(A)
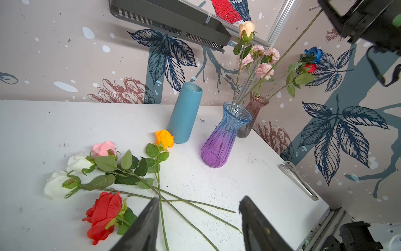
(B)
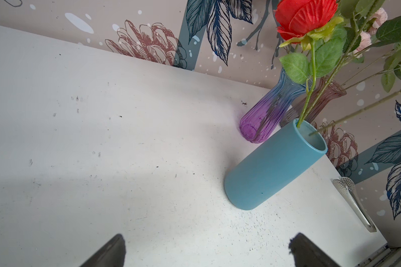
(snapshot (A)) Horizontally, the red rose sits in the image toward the left.
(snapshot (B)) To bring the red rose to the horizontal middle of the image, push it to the left.
